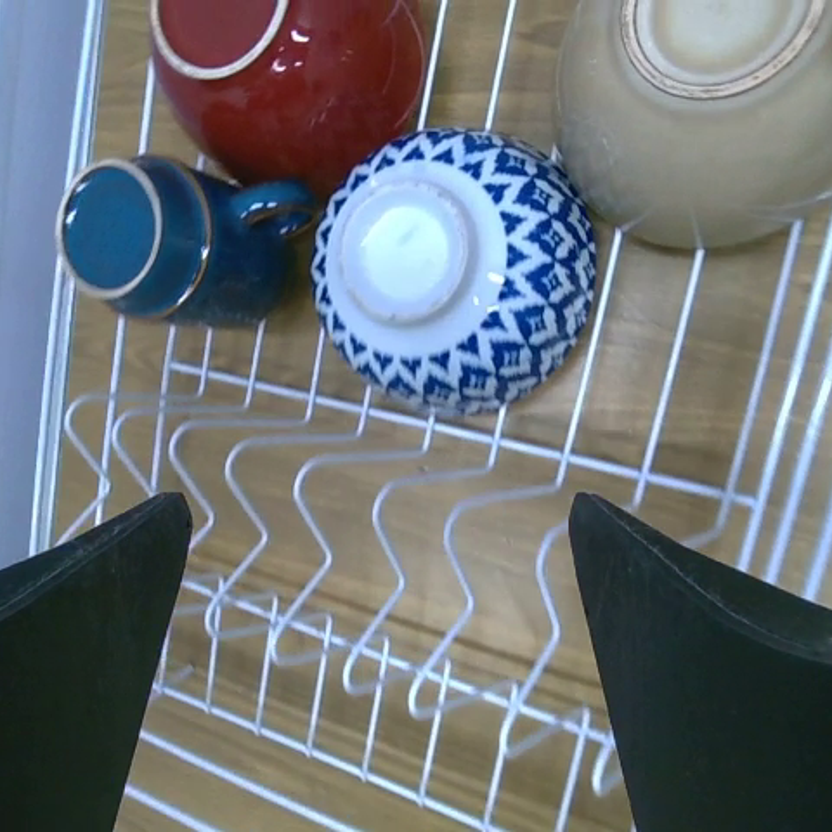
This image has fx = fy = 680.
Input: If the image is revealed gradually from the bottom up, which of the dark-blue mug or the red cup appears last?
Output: The red cup.
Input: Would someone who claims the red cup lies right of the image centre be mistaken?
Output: Yes.
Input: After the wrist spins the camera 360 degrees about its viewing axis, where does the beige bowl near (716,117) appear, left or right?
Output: Right.
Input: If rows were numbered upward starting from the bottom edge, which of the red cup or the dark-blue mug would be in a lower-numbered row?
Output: The dark-blue mug.
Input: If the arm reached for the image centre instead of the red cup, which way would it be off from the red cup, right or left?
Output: Right.
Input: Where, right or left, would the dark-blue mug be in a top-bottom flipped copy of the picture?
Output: Left.
